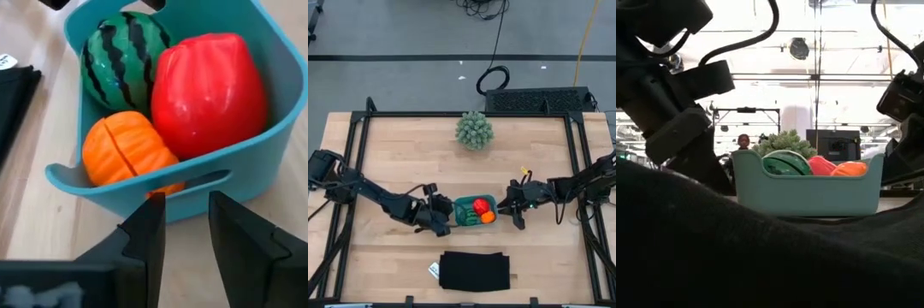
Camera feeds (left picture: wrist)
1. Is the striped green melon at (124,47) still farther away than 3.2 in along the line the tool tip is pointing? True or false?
false
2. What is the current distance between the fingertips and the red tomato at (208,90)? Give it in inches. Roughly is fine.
2 in
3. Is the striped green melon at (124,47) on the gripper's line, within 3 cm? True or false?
false
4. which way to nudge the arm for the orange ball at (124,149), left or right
left
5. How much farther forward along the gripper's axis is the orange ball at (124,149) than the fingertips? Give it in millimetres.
15 mm
